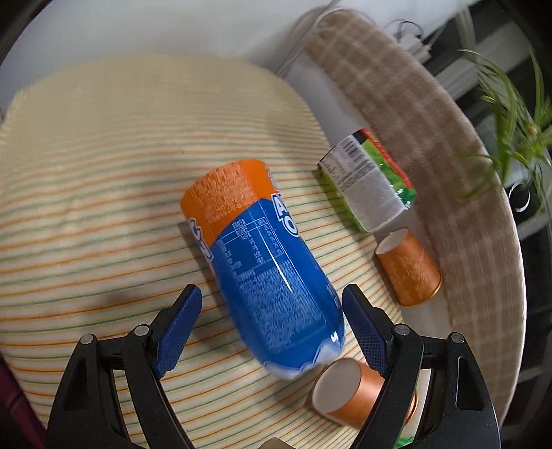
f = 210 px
nearer to lens (the green-and-white packet @ (x=369, y=182) / the spot at (x=253, y=172)): spot at (x=253, y=172)
deeper of the cushion @ (x=431, y=114) and the orange-and-blue bottle @ (x=265, y=262): cushion
the spot at (x=229, y=362) observed depth (inches): 4.9
